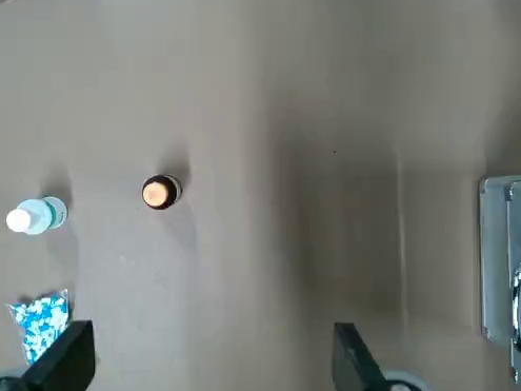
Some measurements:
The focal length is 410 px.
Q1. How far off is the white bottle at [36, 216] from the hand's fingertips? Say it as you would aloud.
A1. Forty-four centimetres.

